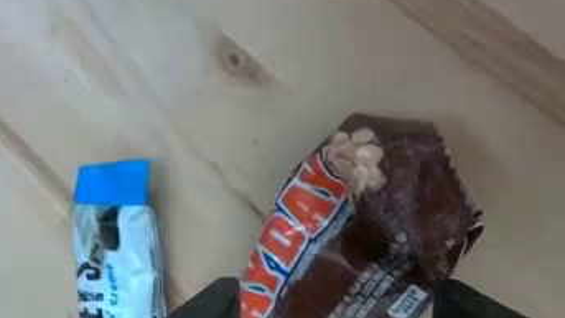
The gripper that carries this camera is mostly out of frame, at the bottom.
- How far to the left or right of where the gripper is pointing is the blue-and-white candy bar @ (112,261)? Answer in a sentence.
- That's 6.4 cm left.
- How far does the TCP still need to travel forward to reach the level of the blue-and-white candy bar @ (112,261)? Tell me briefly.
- The blue-and-white candy bar @ (112,261): 4.5 cm.
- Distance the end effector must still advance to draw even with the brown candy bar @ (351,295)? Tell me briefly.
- Roughly 1.0 cm ahead of the tips.
